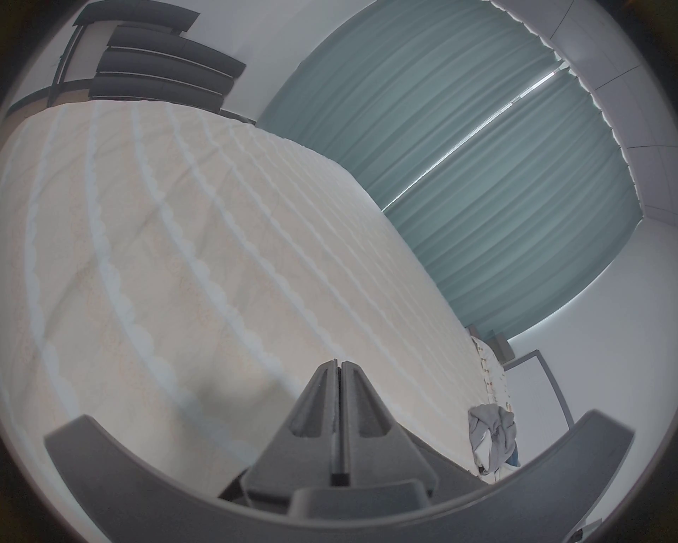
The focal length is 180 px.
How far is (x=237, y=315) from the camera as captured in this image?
0.159 meters

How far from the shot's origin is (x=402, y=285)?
1.816 ft

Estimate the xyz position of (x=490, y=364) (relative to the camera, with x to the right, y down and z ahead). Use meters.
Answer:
(1.038, 0.629, 0.944)

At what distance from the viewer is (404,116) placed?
111.0 centimetres

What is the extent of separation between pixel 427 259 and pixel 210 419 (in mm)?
1580

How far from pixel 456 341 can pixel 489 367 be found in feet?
1.932

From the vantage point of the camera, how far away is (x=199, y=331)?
12.6 centimetres

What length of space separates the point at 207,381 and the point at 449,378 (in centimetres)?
59.0

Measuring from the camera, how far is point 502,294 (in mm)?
1252

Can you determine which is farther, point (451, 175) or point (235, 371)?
point (451, 175)

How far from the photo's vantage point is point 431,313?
65.4 centimetres

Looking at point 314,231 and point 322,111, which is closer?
point 314,231

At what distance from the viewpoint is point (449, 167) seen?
112.5 cm

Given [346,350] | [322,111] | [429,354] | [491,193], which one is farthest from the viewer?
[322,111]

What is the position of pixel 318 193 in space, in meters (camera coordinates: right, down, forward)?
(-0.054, -0.214, 0.479)

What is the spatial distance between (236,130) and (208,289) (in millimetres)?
436

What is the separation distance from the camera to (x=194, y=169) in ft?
0.665

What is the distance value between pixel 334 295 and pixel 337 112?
1735 millimetres

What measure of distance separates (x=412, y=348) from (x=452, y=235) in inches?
49.06

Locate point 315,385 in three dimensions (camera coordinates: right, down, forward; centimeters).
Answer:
(-1.0, 5.0, 7.3)

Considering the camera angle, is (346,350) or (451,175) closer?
(346,350)

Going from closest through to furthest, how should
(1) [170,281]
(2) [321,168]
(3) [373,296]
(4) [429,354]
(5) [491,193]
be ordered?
(1) [170,281], (3) [373,296], (4) [429,354], (2) [321,168], (5) [491,193]

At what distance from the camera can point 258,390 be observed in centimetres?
13.4
